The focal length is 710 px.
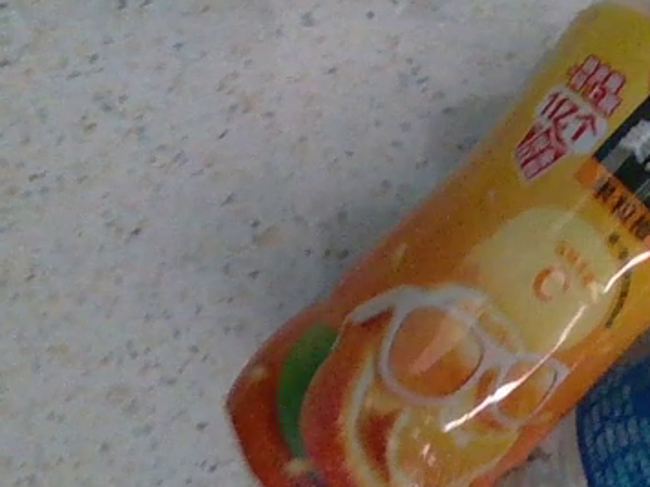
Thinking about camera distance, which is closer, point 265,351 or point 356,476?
point 356,476

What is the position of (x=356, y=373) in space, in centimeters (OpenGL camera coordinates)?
(0.7, -2.7, -14.6)

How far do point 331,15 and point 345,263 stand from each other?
6.7 cm

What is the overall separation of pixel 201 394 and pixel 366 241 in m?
0.07

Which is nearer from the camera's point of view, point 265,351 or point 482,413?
point 482,413

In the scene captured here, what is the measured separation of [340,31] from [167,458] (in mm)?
137

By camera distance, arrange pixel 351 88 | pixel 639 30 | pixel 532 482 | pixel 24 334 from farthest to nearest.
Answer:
pixel 24 334 > pixel 351 88 > pixel 532 482 > pixel 639 30

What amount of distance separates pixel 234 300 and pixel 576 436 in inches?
4.03

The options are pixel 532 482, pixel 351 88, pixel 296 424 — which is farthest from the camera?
pixel 351 88

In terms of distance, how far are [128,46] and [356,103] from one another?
0.07 m

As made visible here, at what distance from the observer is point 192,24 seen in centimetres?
20.2

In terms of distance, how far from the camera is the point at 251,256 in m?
0.21

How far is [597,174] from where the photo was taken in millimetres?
130

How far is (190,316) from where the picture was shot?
0.704 feet

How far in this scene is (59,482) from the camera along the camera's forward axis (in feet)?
0.76

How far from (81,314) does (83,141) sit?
2.02 inches

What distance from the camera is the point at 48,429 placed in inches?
9.06

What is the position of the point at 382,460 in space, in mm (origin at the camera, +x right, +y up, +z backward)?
(12, -44, -142)

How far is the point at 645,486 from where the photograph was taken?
0.463ft

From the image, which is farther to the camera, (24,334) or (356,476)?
(24,334)

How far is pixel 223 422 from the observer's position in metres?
0.22

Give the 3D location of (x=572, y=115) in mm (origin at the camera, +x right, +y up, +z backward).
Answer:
(48, 25, -135)

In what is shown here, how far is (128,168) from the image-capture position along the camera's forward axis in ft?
0.70
